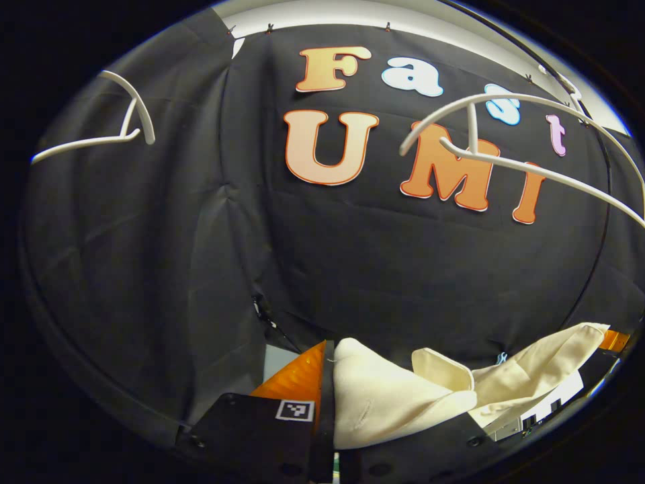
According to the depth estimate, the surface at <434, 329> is 92 centimetres from the camera.
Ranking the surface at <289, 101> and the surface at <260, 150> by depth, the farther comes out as the surface at <260, 150>.
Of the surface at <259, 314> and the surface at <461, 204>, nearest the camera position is the surface at <461, 204>.
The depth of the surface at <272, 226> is 96 centimetres.
